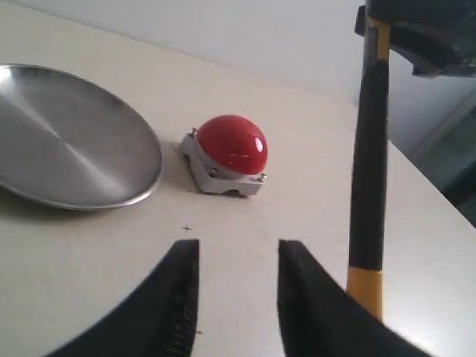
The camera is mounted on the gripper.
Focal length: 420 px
Query: The plate near 47,135 is on the left or the right of the end effector?
Result: left
Query: Project the fingertip-to-plate near 47,135 vector onto the approach axis: how long is it? Report lengths in metres. Just the number.
Result: 0.288
